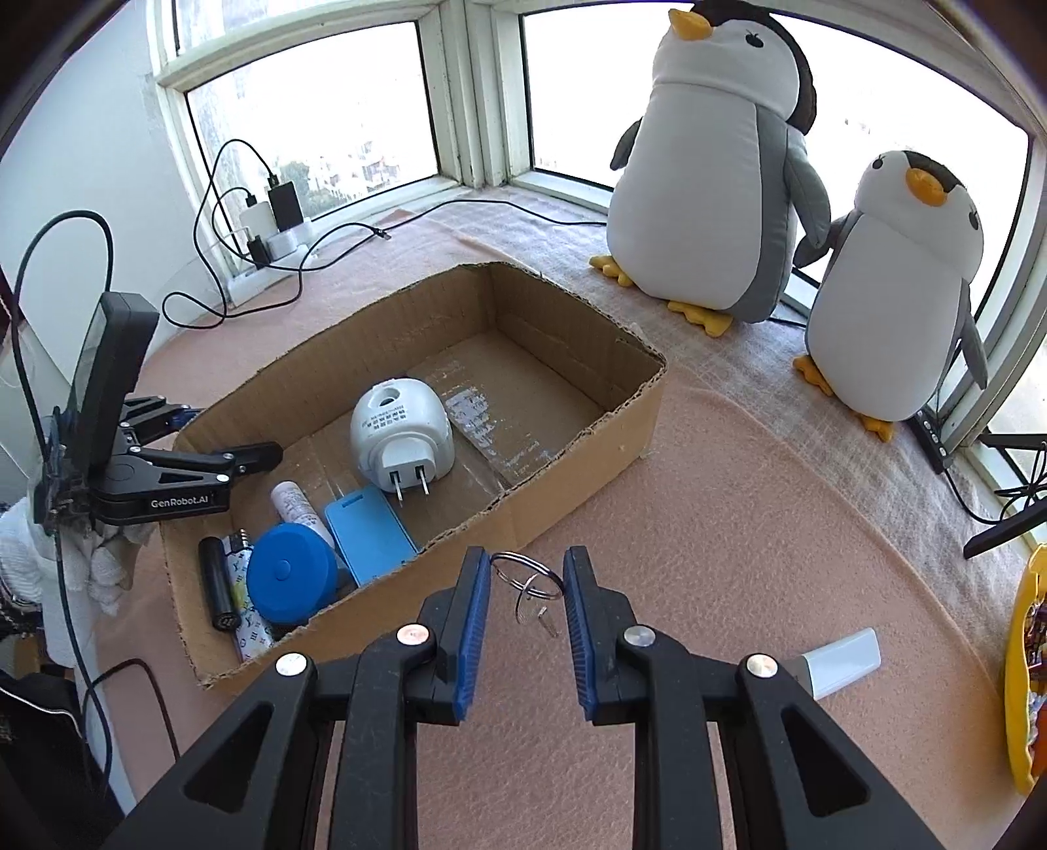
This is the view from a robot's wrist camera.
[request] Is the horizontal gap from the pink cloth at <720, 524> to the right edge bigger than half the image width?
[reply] no
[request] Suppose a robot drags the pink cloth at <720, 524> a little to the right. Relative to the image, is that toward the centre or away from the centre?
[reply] away from the centre
